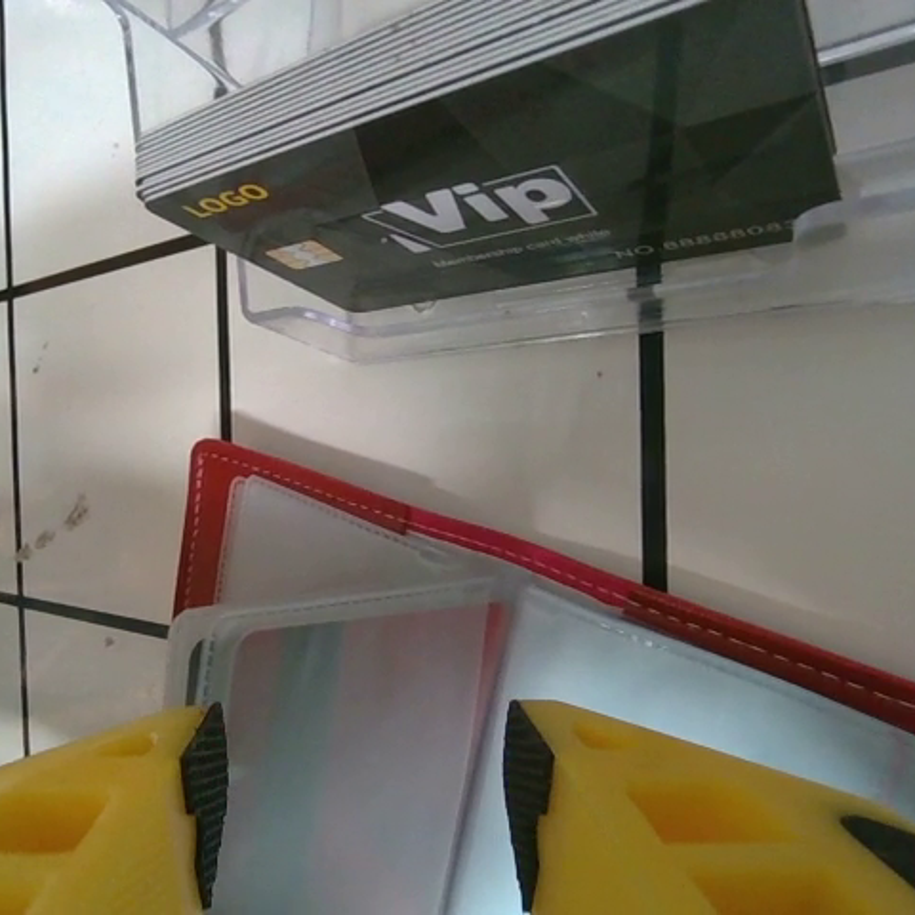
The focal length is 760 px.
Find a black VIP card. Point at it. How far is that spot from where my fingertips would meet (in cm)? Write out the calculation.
Where the fingertips would meet: pixel (365, 743), depth: about 9.3 cm
Black VIP card: pixel (673, 142), depth: about 8.3 cm
Forward = object depth - fingertip depth = 8.3 - 9.3 = -1.0 cm
Right of the fingertips: about 3.4 cm
Down from the fingertips: about -7.1 cm
Straight-line distance = sqrt(forward^2 + right^2 + down^2) = sqrt((-1.0)^2 + 3.4^2 + (-7.1)^2) = 7.9 cm
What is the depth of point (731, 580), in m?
0.114
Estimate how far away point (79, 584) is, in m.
0.223
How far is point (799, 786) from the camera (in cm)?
6.7
